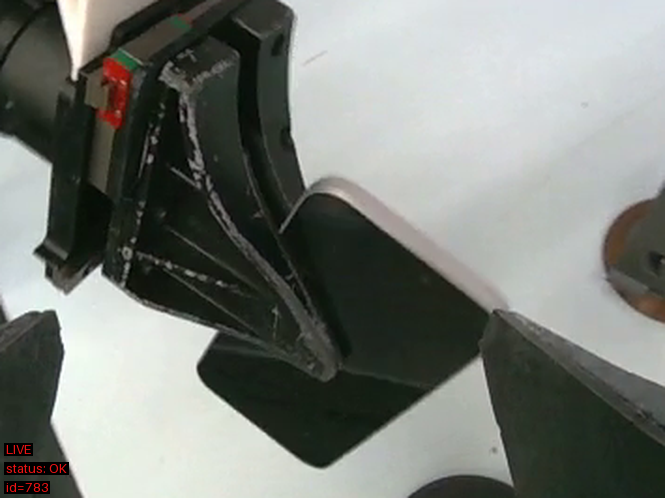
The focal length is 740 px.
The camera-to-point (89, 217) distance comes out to 23 centimeters.
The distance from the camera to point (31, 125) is 22 centimeters.
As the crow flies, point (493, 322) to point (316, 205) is 8 centimeters.
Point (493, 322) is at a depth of 15 centimeters.
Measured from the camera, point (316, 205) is 22 centimeters away.
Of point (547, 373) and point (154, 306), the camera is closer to point (547, 373).
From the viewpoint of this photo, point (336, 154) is 57 centimeters away.
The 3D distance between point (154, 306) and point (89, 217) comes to 4 centimeters.
